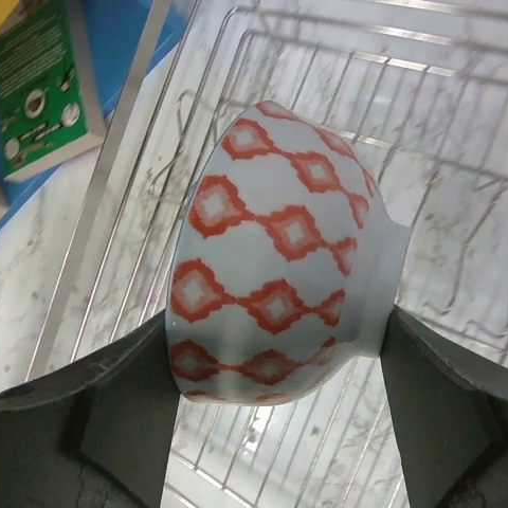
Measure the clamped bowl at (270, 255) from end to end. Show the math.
Actual size ≈ 8.9 cm
Opposite edges: (248, 404), (323, 129)
Size in pixels = √((323 - 248)² + (404 - 129)²) = 285 px
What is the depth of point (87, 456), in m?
0.073
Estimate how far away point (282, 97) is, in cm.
36.7
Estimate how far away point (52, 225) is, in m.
0.462
